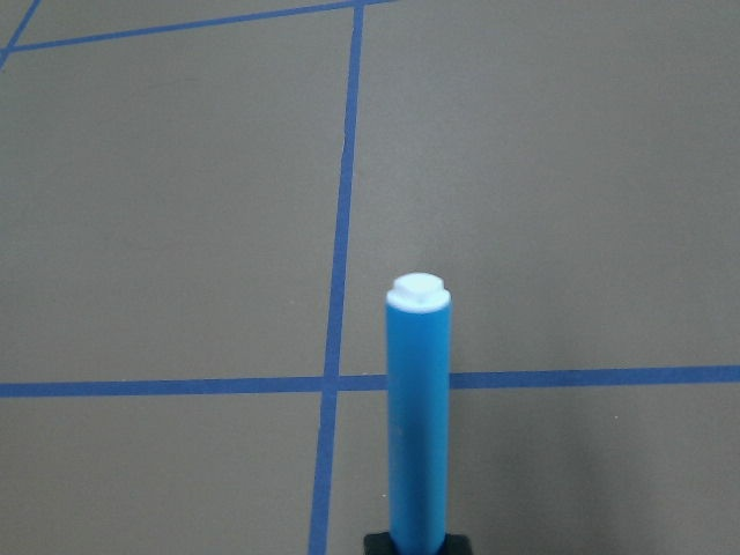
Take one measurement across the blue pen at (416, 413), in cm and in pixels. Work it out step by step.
True size ≈ 1.6 cm
Endpoints: (389, 413), (448, 413)
Size in pixels = 448 - 389 = 59 px
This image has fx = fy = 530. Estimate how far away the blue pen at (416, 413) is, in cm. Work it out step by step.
Depth = focal length * true size / size in pixels = 530 * 1.6 / 59 = 14.4 cm
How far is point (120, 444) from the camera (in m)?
0.336
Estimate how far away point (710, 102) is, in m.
0.406
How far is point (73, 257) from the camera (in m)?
0.422
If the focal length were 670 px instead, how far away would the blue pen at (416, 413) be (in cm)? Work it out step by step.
Depth = focal length * true size / size in pixels = 670 * 1.6 / 59 = 18.2 cm
